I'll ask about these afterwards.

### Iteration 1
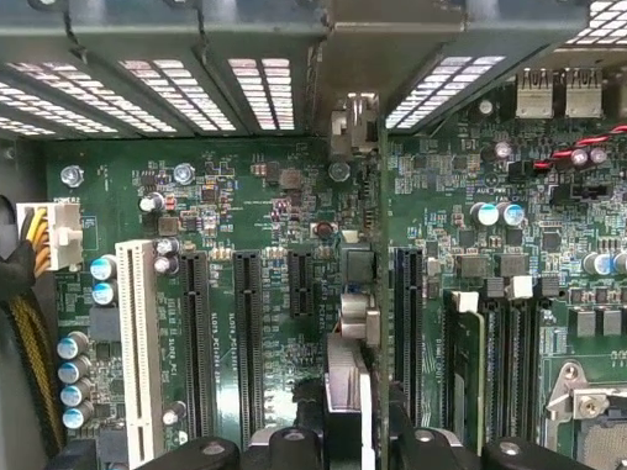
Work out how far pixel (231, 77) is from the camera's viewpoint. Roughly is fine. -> From the look of it, pixel (231, 77) is 104 mm from the camera.
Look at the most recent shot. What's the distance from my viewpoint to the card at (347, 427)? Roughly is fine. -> The card at (347, 427) sits 116 mm from the camera.
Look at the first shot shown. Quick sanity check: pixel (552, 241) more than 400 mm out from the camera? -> no

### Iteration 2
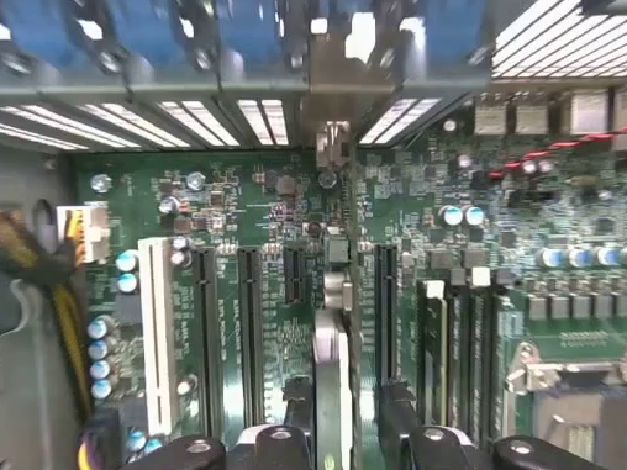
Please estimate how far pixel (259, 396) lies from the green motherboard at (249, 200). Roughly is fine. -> Taking depth into account, pixel (259, 396) and the green motherboard at (249, 200) are 90 mm apart.
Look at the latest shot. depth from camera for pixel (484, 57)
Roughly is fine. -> Pixel (484, 57) is at a depth of 111 mm.
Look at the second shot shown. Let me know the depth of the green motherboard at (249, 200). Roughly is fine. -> The estimated depth of the green motherboard at (249, 200) from the camera is 219 mm.
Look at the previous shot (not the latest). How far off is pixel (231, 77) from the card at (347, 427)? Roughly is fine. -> The segment joining the card at (347, 427) and pixel (231, 77) has a length of 85 mm.
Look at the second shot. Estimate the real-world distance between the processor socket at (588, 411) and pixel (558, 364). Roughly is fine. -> The distance from the processor socket at (588, 411) to pixel (558, 364) is 28 mm.
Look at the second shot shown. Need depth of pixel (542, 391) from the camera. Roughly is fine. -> Pixel (542, 391) is at a depth of 225 mm.
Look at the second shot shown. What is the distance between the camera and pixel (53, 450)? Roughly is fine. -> The estimated depth of pixel (53, 450) from the camera is 200 mm.
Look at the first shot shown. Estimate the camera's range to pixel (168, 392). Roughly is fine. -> Looking through the camera, pixel (168, 392) is about 186 mm away.
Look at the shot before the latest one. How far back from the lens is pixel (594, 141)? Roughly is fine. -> From the lens, pixel (594, 141) is about 154 mm away.
